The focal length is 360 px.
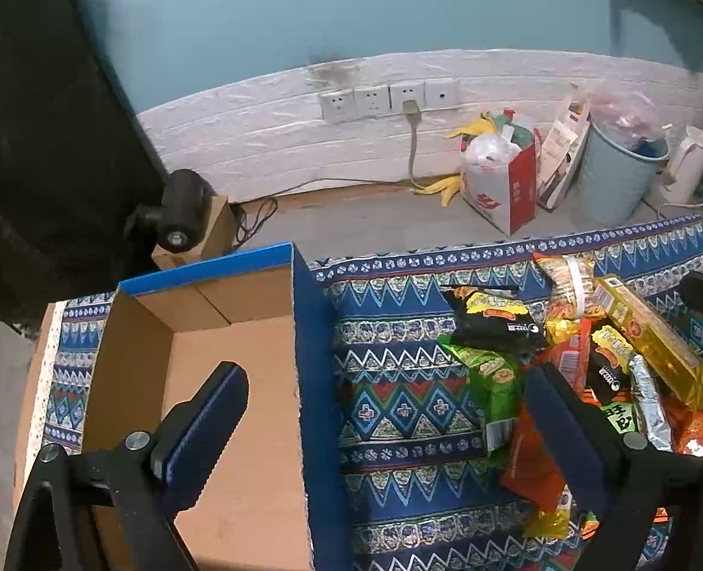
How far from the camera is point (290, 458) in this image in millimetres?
320

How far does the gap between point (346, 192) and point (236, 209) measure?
0.350 m

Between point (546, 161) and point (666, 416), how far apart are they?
771mm

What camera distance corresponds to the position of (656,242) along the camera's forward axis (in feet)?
1.179

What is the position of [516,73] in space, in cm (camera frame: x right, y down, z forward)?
(39.6, -51.8, 70.3)

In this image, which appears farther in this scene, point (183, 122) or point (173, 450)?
point (183, 122)

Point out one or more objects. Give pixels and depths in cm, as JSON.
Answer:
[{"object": "bin", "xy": [617, 178], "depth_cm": 69.5}, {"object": "stuffed bag", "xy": [502, 186], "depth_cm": 72.6}, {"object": "patterned tabletop", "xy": [399, 396], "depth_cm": 33.5}, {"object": "blue cardboard box", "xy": [255, 445], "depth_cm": 33.3}, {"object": "kettle", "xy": [684, 163], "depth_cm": 69.3}]

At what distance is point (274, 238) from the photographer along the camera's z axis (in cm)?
100.3

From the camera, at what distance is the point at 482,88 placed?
29.49 inches

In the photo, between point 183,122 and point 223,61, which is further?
point 183,122

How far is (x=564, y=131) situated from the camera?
2.441ft

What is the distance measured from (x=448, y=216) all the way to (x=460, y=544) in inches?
32.64

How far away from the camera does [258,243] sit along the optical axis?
1004 millimetres

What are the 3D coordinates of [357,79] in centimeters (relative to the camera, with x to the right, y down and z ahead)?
(0.6, -48.1, 74.8)

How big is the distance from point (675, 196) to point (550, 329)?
102.2 centimetres

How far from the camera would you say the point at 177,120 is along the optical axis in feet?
2.646

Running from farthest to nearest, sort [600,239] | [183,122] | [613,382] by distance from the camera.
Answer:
1. [183,122]
2. [600,239]
3. [613,382]

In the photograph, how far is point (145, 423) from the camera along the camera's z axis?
0.336m
